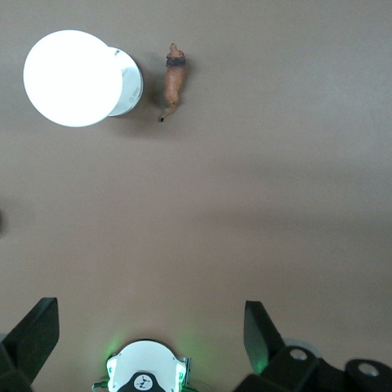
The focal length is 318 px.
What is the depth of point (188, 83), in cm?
59.2
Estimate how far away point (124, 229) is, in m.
0.669
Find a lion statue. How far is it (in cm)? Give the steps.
Position in the image: (174, 81)
Edge pixels: (170, 115), (177, 48)
Span in pixels = √((177 − 170)² + (115 − 48)²) = 67 px
True span ≈ 12.3 cm
Depth = focal length × true span / span in pixels = 318 × 12.3 / 67 = 58.4 cm
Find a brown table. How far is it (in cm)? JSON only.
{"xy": [300, 204], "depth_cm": 64.9}
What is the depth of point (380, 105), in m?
0.595
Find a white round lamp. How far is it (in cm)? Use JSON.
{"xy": [79, 78], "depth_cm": 38.0}
